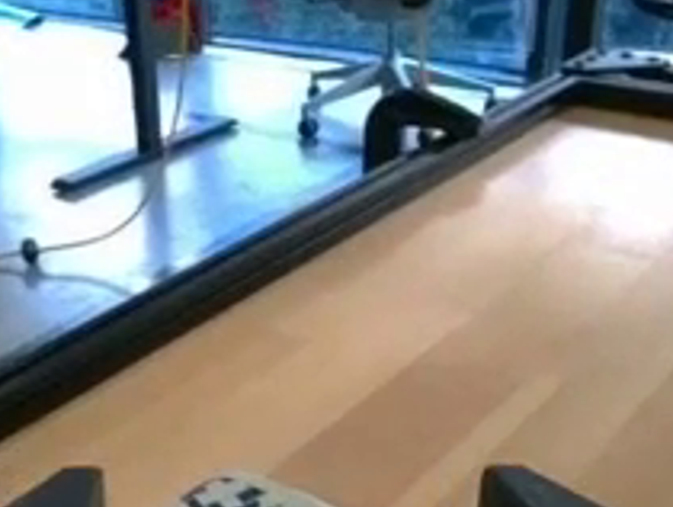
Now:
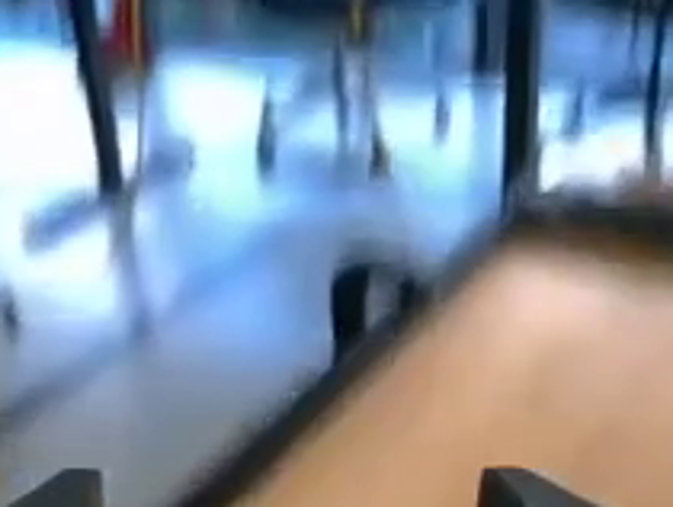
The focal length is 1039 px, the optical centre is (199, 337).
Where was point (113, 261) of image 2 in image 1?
[143, 217]
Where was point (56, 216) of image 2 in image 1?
[89, 173]
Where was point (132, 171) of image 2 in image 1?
[170, 130]
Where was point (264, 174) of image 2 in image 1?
[306, 150]
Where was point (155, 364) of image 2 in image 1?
hidden
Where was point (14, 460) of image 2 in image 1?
hidden
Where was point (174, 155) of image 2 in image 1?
[215, 126]
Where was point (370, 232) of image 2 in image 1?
hidden
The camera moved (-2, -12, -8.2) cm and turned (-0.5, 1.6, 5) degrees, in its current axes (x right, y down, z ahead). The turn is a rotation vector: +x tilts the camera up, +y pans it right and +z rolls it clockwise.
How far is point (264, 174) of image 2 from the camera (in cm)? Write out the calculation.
Same point in image 1: (306, 150)
Lens distortion: small
Without the rotation = (306, 150) rotated by (0.5, -1.6, -5) degrees = (260, 134)
Shift in y = 134 − 174 = -40 px
Pixels from centre = 134 − 337 = -203 px
Depth = (focal length × move down − pixels from centre × move ahead) / shift = (1039 × (-12) − (-203) × (-8.2)) / (-40) = (-12468 − 1664.6) / (-40) = -14132.6 / (-40) = 353.3 cm
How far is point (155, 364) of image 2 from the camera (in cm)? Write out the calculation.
Same point in image 1: hidden, so can't triangulate
Depth by eye ≈ 257.1 cm
